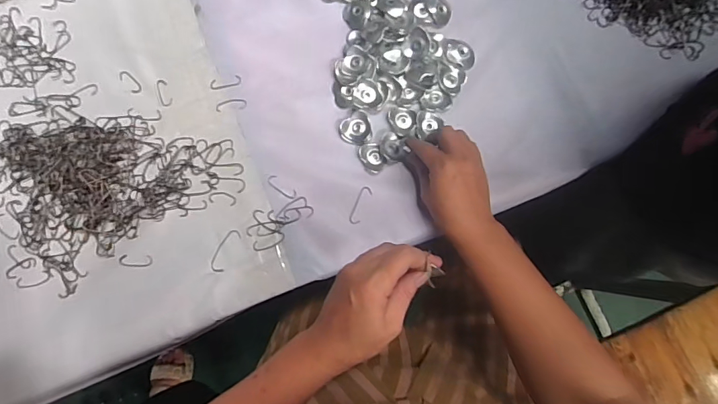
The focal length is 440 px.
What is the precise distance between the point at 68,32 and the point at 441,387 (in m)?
0.600

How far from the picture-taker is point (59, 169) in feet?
1.642

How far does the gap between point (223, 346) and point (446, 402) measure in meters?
0.905

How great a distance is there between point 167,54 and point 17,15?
7.59 inches

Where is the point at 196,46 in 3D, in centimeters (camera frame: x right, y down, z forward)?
(-19.8, -18.9, 53.7)

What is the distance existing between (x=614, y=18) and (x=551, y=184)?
0.228 meters

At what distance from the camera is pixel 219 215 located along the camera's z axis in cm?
50.0

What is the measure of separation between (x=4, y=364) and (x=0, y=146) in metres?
0.244

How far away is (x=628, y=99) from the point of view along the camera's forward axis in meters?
0.517

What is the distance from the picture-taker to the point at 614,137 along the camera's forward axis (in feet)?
1.687

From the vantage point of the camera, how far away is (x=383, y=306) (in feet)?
1.159

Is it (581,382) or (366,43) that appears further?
(366,43)

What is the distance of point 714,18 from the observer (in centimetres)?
54.0

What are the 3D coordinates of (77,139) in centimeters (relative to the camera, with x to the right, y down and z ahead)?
(-32.5, -7.2, 50.7)

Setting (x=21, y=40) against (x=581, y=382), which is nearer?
(x=581, y=382)

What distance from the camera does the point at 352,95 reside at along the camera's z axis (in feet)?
1.702

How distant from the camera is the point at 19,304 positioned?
0.481 meters

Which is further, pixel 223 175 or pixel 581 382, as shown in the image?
pixel 223 175

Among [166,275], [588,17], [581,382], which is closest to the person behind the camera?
[581,382]

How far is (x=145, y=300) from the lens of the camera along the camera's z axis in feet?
1.586

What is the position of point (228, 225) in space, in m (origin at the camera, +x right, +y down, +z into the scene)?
(-0.148, 0.027, 0.499)

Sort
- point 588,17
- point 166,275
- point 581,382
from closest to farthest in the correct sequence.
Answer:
point 581,382 < point 166,275 < point 588,17

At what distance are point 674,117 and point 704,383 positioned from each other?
1.351ft
